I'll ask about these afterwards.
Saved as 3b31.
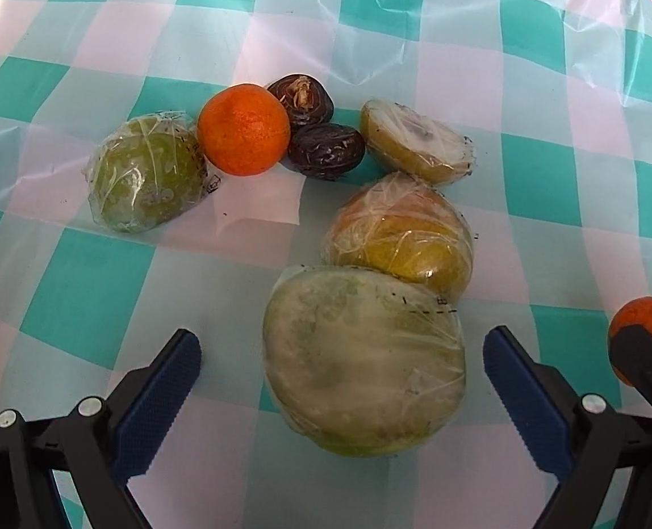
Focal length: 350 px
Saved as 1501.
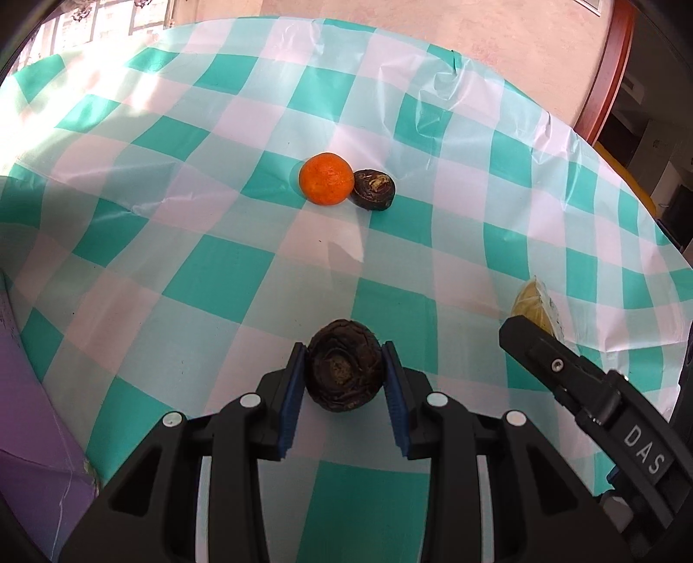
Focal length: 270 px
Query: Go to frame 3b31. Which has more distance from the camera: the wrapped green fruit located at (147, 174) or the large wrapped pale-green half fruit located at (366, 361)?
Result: The wrapped green fruit
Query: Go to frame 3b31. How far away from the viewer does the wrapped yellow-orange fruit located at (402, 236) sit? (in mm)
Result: 120 millimeters
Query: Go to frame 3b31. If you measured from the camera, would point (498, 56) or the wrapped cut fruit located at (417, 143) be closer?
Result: The wrapped cut fruit located at (417, 143)
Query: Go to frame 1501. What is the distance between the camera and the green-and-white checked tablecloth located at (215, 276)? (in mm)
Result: 151 millimeters
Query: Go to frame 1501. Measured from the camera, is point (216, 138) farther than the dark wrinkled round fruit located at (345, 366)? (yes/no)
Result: Yes
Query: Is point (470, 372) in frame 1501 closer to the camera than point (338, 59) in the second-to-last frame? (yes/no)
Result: Yes
